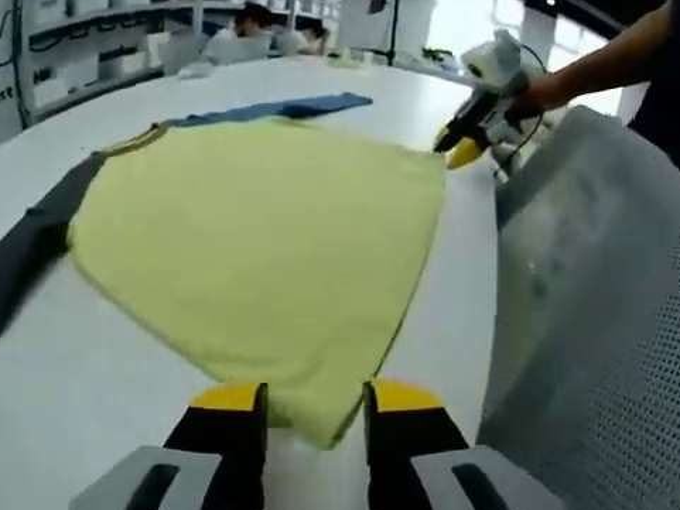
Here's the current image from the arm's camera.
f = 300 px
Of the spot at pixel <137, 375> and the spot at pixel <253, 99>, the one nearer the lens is the spot at pixel <137, 375>.
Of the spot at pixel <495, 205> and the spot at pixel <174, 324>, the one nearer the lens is the spot at pixel <174, 324>.
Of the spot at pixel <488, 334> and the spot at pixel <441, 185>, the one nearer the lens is the spot at pixel <488, 334>.
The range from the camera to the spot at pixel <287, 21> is 269.9 cm.
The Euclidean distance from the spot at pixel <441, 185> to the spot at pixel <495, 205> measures 8.7 cm.
